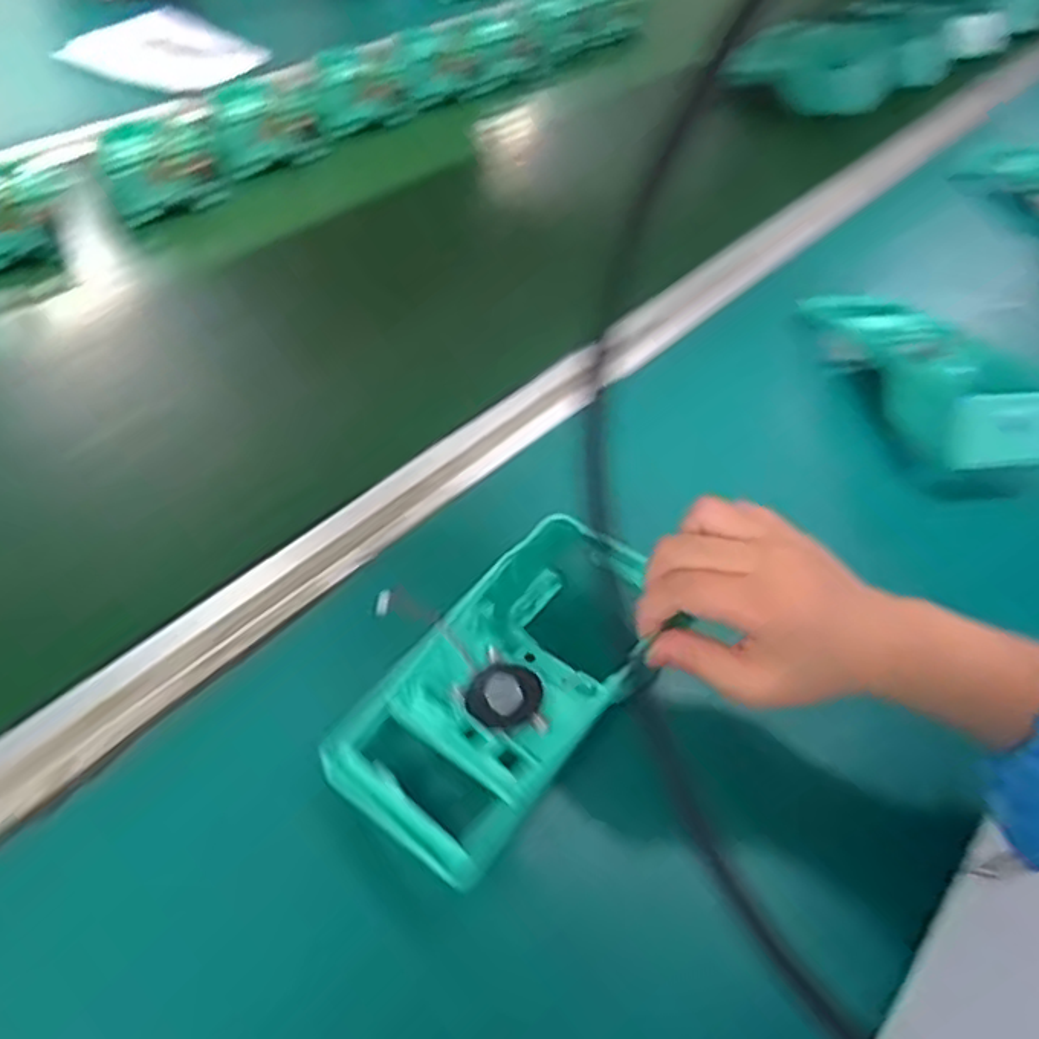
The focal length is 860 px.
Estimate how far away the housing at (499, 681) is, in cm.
40.3
